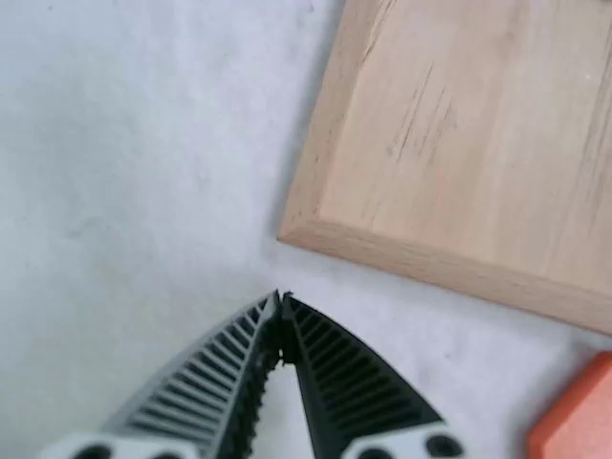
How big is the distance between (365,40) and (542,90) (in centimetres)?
6.4

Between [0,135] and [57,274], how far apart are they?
61 mm

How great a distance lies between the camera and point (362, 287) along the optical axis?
152mm

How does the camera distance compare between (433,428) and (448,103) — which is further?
(448,103)

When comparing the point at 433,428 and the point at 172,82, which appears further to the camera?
the point at 172,82

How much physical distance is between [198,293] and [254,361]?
0.193 ft

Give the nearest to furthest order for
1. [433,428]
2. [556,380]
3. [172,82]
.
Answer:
1. [433,428]
2. [556,380]
3. [172,82]

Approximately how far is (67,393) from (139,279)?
4.6cm

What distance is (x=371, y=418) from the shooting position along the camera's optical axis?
0.283ft

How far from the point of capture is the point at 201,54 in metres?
0.171

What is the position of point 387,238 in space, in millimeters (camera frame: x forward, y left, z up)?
(148, -28, -3)

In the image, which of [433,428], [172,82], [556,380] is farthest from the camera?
[172,82]

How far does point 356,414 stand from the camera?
8.7cm

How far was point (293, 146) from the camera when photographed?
160 millimetres

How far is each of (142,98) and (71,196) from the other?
47 mm

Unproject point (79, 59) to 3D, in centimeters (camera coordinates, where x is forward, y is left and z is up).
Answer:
(17.5, 9.1, 6.8)

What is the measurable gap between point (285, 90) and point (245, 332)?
0.312 ft

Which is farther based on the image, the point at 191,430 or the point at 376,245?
the point at 376,245

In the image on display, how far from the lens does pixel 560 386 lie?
0.460 feet

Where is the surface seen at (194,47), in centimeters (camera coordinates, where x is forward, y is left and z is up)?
(17.2, 4.4, 7.2)

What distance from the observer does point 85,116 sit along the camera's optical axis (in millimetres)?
171

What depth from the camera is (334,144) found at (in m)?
0.155

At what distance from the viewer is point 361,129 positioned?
0.154m
